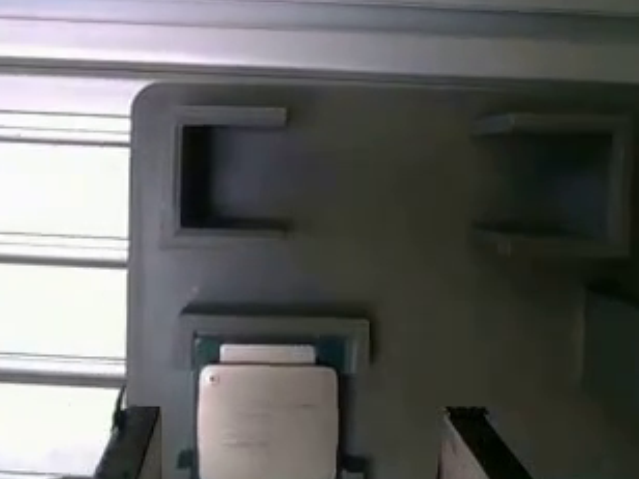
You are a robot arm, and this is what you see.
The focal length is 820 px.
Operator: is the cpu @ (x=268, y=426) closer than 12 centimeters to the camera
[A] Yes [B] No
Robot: B
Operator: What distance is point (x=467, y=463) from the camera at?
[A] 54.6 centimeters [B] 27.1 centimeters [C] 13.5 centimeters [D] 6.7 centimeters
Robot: C
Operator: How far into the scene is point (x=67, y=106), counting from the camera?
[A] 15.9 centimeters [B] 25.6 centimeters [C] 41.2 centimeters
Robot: B
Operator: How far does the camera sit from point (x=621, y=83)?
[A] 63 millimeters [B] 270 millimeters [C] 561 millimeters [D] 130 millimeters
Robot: B
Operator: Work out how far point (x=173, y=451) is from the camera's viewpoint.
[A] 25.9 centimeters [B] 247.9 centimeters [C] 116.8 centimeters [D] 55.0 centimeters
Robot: A
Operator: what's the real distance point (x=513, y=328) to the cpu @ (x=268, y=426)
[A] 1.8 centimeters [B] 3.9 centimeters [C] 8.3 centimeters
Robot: C
